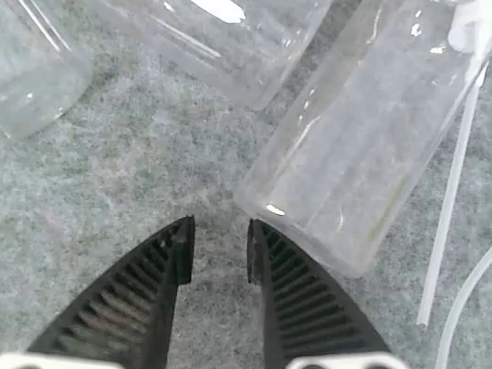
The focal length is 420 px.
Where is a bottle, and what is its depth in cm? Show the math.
Position in the image: (338, 169)
Edge pixels: (323, 62), (440, 139)
Apparent size = sqrt((440 - 323)**2 + (139 - 62)**2) = 140 px
True size ~ 4.9 cm
Depth = focal length * true size / apparent size = 420 * 4.9 / 140 = 14.7 cm
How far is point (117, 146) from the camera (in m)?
0.13
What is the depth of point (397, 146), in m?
0.14
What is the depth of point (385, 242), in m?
0.14
